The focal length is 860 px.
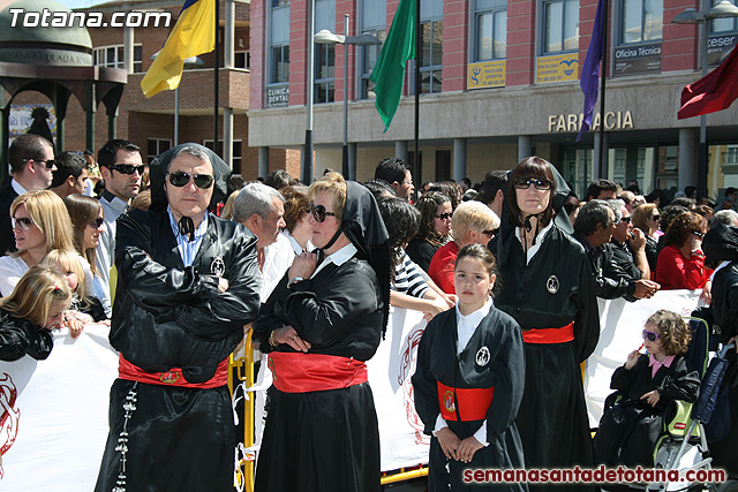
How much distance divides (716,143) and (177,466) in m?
25.8

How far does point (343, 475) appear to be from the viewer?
4156 millimetres

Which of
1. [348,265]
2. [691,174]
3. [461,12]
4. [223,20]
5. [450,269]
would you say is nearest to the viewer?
[348,265]

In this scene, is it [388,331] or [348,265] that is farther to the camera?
[388,331]

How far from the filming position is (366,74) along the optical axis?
31.5m

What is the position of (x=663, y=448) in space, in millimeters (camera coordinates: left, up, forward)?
(-2008, -1383, 5871)

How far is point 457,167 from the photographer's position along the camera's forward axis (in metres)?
29.2

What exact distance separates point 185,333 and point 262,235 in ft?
6.34

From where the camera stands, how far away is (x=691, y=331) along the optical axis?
6.03 meters

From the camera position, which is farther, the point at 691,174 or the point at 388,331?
the point at 691,174

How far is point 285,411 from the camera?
423 centimetres

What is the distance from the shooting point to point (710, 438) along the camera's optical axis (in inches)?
233

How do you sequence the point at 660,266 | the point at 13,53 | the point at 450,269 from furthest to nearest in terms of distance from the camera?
the point at 13,53, the point at 660,266, the point at 450,269

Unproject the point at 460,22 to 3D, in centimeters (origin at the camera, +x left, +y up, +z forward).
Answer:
(-304, 743, 2861)

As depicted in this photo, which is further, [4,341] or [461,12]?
[461,12]

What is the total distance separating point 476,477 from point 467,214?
2144mm

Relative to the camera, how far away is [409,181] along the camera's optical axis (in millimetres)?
8320

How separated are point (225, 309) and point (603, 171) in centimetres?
1333

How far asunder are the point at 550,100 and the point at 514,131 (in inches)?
62.2

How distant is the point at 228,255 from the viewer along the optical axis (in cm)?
404

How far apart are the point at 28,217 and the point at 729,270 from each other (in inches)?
181

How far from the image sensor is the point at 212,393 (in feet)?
12.8

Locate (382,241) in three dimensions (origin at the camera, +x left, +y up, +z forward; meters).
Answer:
(-0.07, 0.02, 4.25)
